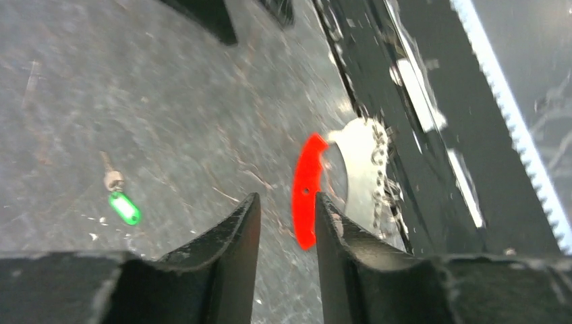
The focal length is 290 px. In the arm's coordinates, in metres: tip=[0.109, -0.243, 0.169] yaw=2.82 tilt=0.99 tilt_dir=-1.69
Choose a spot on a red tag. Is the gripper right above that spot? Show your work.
Red tag: at (308, 168)
Where the gripper would land: (331, 191)
Gap right in the image ≈ -0.022 m
Gap up in the image ≈ 0.023 m
Image right, in the arm's axes = (cos(yaw), sin(yaw)) = (cos(2.82), sin(2.82)) = (-0.949, 0.316)
Image up, in the arm's axes = (-sin(yaw), cos(yaw)) = (-0.316, -0.949)
Move = gap right · image right + gap up · image up = -0.022 · (-0.949, 0.316) + 0.023 · (-0.316, -0.949) = (0.014, -0.029) m
Target = tip + move = (0.109, -0.243) + (0.014, -0.029) = (0.123, -0.272) m
Length of the move = √(0.014² + (-0.029)²) = 0.032 m
Lined up (within 0.02 m)? 0.032 ≥ 0.02, so no
